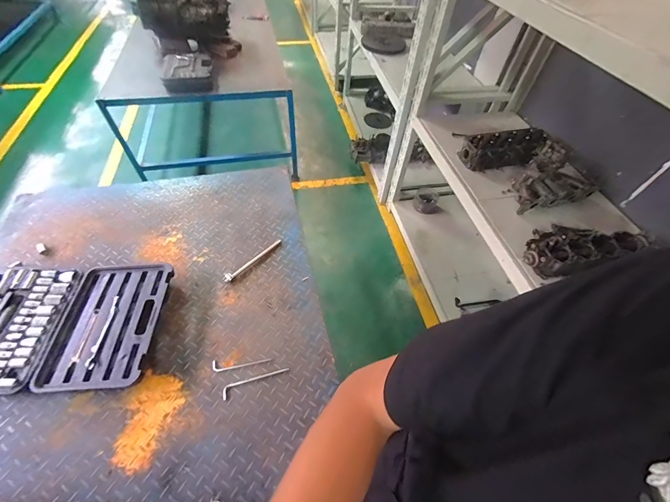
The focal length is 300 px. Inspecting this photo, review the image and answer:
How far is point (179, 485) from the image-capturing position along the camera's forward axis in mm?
732

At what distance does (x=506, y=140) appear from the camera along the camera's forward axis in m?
1.332

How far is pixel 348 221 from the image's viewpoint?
2169mm

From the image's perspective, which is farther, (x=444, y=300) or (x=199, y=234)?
(x=444, y=300)

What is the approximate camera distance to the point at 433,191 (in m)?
2.124

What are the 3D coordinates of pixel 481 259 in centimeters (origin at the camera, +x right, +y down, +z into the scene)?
(91.6, 5.6, 189.5)

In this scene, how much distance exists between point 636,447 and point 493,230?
44.33 inches

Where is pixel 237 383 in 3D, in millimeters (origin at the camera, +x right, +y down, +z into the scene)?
(-278, 379, 863)

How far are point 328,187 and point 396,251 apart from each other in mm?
768

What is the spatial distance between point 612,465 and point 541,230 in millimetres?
1205

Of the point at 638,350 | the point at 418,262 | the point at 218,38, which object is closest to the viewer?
the point at 638,350

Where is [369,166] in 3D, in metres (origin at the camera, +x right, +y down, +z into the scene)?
(0.271, -0.664, 2.372)

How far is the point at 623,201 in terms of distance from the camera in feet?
4.033

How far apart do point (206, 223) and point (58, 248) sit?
506mm

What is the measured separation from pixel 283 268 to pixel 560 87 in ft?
4.495

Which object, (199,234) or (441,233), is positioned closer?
(199,234)

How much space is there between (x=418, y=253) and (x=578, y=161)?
87.8 cm

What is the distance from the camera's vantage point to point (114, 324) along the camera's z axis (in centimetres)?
91.9

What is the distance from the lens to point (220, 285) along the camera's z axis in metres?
1.043

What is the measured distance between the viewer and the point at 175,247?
1.131m

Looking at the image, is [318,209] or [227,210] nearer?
[227,210]

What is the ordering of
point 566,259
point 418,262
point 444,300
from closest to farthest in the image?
1. point 566,259
2. point 444,300
3. point 418,262

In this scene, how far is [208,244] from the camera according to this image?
3.781 ft
